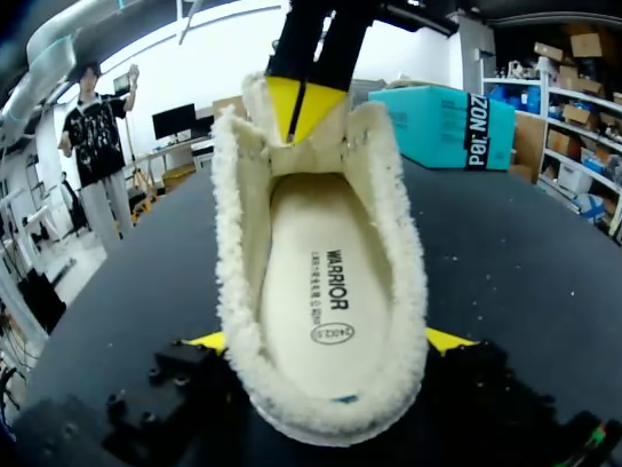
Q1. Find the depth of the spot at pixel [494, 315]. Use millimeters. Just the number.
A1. 106

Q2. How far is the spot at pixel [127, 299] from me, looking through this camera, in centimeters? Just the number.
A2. 15.0

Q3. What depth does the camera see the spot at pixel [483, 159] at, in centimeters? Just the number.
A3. 35.8

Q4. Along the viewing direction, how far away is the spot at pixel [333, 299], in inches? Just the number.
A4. 4.1

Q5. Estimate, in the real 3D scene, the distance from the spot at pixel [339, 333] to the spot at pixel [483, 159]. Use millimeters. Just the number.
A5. 455

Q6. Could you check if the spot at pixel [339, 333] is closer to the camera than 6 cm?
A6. No

